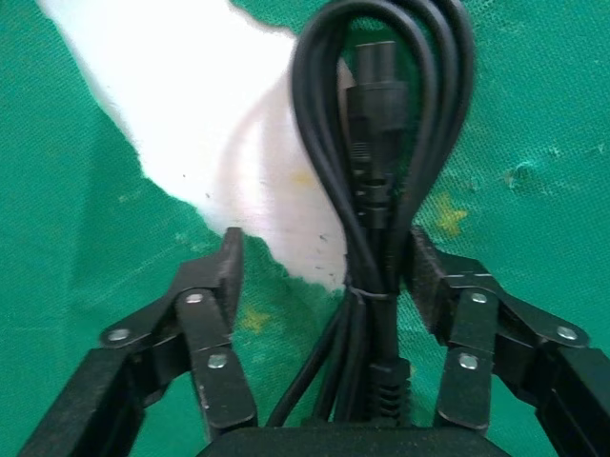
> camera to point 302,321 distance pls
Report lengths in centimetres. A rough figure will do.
~19cm
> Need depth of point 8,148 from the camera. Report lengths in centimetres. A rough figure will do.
~18cm
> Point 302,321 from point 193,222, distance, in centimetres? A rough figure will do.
~7cm
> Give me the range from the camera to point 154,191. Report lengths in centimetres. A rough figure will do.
~18cm
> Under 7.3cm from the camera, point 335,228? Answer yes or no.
no
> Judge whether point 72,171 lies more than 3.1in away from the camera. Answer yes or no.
yes
